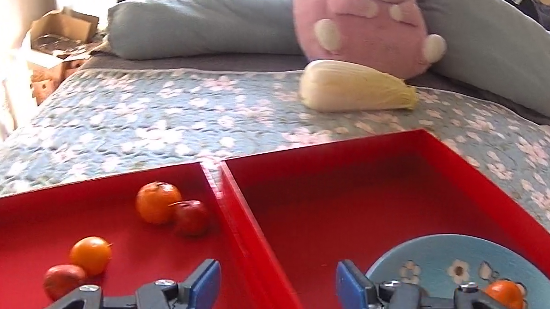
Input: What gripper opening do I need for the cabbage? (Unit: inches)
Output: Width-wise, the cabbage comes in at 2.9 inches.
Input: Who is nearer to the camera, the pink plush toy or the flowery blanket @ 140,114?
Output: Looking at the pink plush toy and the flowery blanket, the camera sits closer to the flowery blanket.
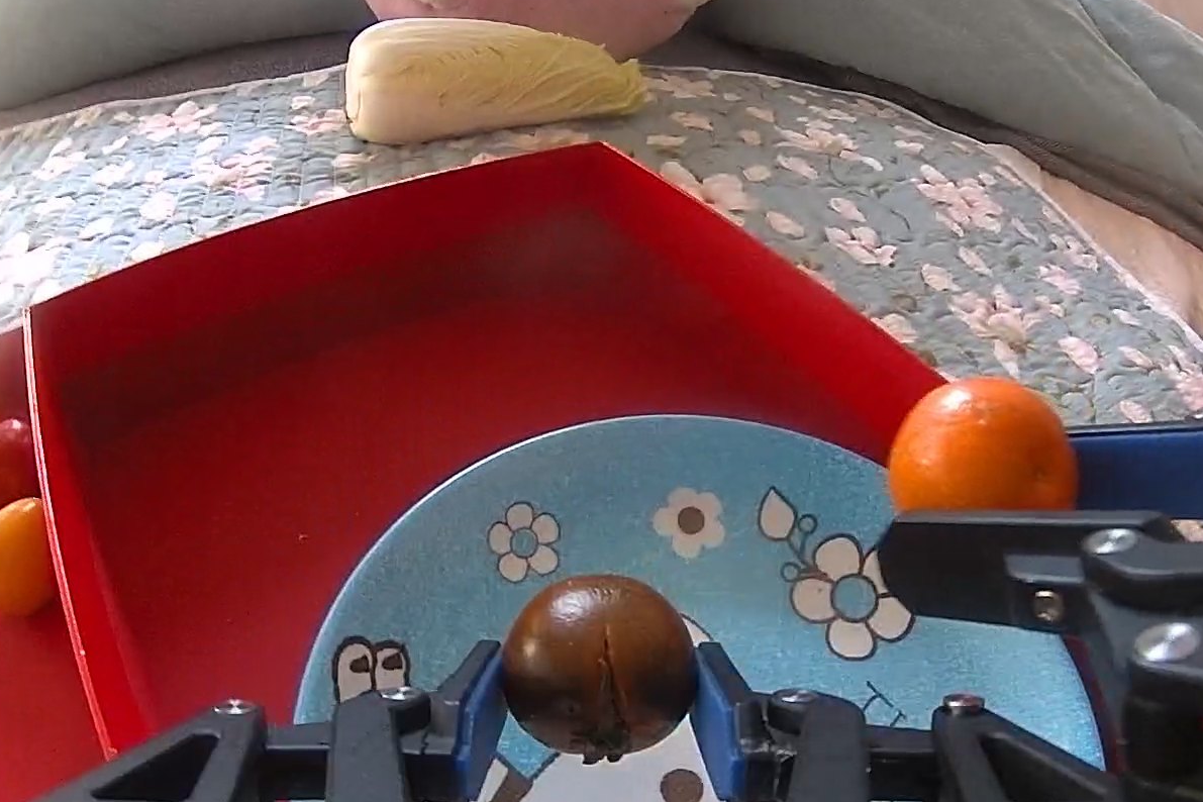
Input: Who is nearer to the camera, the dark brown tomato or the blue cartoon plate?
Output: Looking at the dark brown tomato and the blue cartoon plate, the camera sits closer to the dark brown tomato.
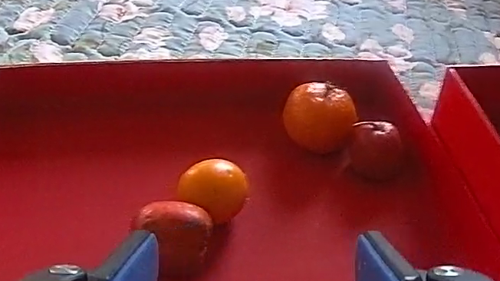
Input: Who is nearer to the camera, the tangerine or the orange fruit @ 213,190?
Output: Looking at the tangerine and the orange fruit @ 213,190, the camera sits closer to the orange fruit.
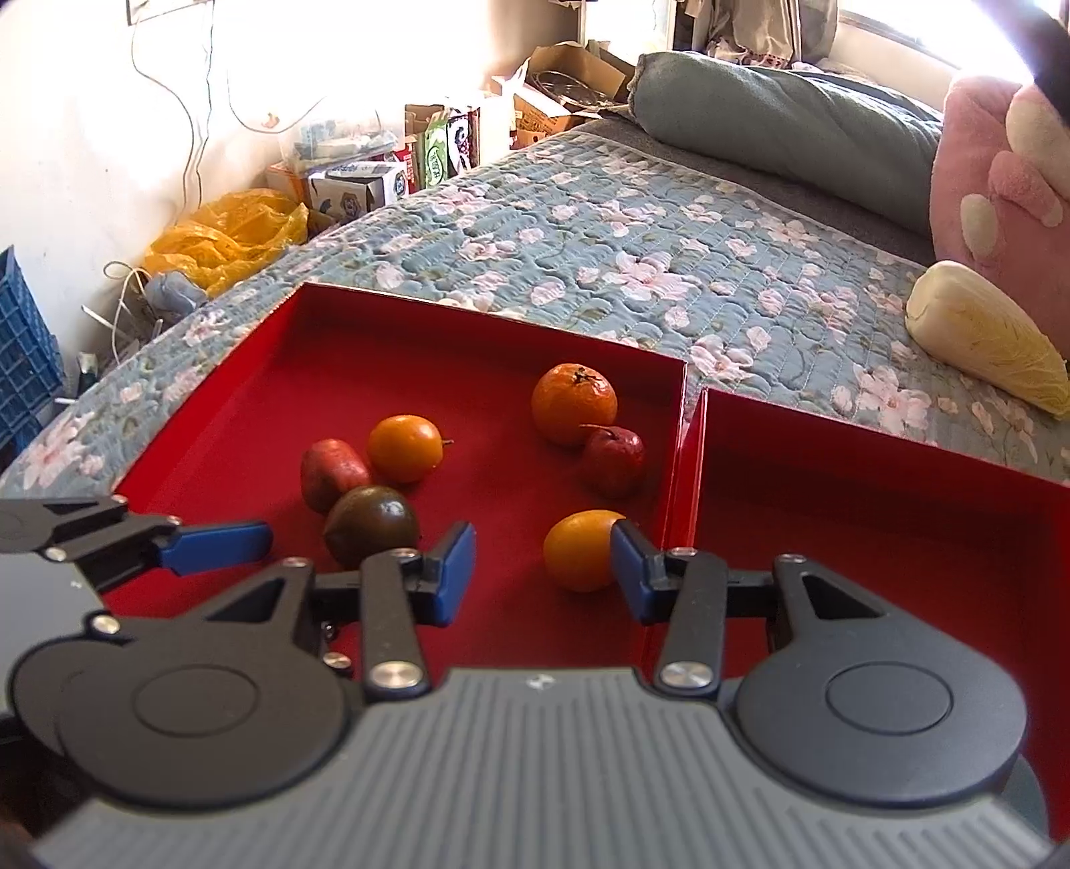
Input: Who is nearer to the camera, the small red apple or the small orange?
Output: Looking at the small red apple and the small orange, the camera sits closer to the small orange.
